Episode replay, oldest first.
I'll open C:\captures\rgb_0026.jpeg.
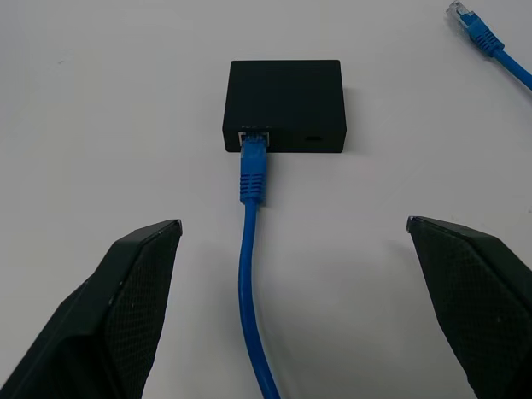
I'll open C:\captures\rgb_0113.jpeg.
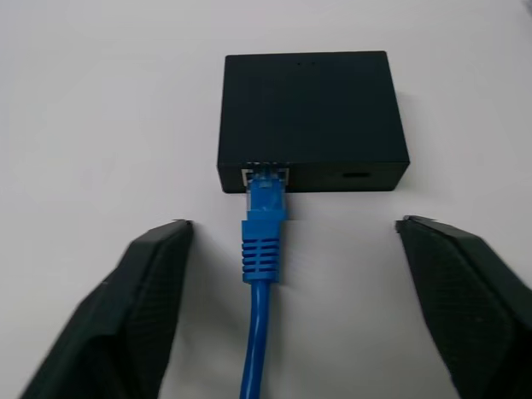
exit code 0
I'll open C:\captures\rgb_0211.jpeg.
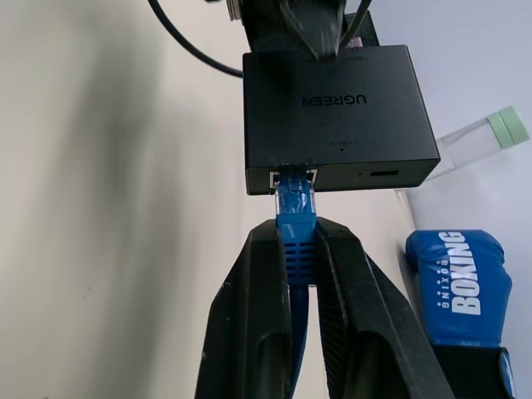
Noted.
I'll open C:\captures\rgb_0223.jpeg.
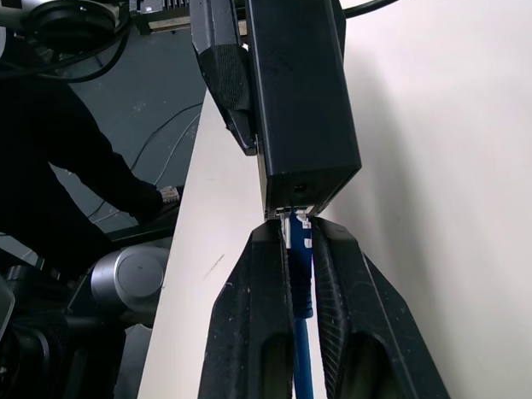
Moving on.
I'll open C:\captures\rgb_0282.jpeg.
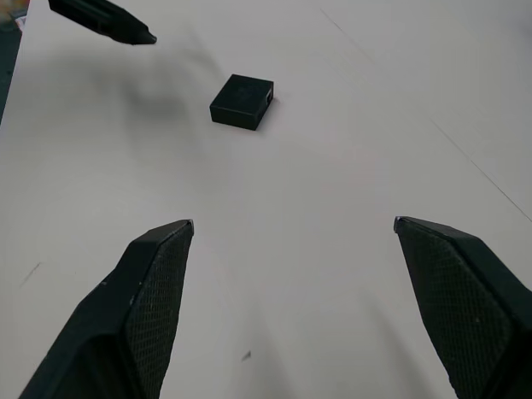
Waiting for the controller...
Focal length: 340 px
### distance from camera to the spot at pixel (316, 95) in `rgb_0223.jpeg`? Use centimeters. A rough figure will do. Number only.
8

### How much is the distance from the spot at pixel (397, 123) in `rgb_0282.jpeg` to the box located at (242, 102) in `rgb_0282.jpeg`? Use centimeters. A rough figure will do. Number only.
14

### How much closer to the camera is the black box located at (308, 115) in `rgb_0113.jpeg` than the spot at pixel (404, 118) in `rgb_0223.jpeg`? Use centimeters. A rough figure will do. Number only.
15

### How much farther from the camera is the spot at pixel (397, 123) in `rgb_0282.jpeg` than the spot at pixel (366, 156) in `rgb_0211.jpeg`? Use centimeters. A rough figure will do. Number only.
18

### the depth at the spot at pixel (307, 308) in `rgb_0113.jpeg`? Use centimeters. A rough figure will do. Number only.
9

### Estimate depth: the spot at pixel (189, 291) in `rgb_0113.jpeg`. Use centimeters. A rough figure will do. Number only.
10

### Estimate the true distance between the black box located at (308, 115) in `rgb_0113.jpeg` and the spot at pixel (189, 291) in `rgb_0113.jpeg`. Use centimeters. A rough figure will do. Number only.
6

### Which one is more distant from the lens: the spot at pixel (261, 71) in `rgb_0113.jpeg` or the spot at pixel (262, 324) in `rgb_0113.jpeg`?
spot at pixel (261, 71) in `rgb_0113.jpeg`

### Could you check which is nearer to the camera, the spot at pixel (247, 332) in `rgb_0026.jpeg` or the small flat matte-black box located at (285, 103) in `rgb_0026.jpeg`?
spot at pixel (247, 332) in `rgb_0026.jpeg`

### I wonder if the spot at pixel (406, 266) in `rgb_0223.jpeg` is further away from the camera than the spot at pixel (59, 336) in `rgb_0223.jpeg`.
no

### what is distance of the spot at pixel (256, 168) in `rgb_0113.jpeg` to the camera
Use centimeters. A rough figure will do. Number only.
10

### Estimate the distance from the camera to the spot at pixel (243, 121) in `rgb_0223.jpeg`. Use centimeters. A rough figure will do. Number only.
9

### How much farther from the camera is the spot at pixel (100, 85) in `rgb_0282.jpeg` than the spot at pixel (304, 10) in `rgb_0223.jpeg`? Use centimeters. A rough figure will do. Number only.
25

